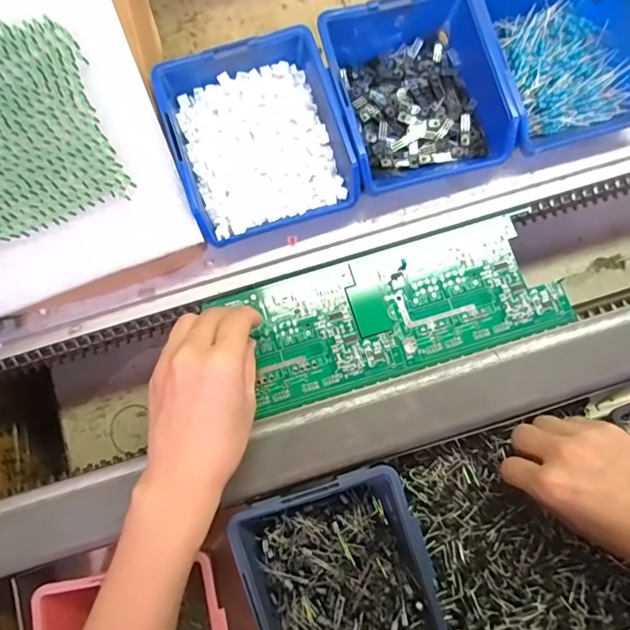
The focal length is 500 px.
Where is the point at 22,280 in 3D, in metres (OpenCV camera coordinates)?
(-0.195, -0.023, 0.332)

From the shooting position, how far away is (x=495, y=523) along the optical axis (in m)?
0.378

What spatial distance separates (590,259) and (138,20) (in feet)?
1.471

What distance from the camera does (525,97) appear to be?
39.2 centimetres

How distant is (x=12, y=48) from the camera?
338mm

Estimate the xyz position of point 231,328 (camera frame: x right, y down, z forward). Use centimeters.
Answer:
(-5.2, 0.9, 30.9)

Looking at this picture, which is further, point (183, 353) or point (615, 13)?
point (615, 13)

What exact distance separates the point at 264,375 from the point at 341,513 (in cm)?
11.8

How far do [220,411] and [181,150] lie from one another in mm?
186

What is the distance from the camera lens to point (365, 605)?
34.8 cm

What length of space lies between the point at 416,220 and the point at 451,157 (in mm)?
54

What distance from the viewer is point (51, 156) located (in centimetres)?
33.6

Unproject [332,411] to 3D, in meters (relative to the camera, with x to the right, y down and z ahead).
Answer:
(0.012, 0.069, 0.357)

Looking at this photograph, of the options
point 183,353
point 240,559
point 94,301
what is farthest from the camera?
point 94,301

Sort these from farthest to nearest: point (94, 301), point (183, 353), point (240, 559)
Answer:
point (94, 301) → point (240, 559) → point (183, 353)

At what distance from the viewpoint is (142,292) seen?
37.1cm

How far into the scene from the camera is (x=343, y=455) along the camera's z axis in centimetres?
34.9

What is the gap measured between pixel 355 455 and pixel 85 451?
10.22 inches

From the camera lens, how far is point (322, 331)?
378 mm

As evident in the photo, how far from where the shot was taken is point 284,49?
1.190ft

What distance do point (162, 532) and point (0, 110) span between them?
0.293 m

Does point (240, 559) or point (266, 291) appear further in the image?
point (266, 291)

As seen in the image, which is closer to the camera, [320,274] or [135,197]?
[135,197]
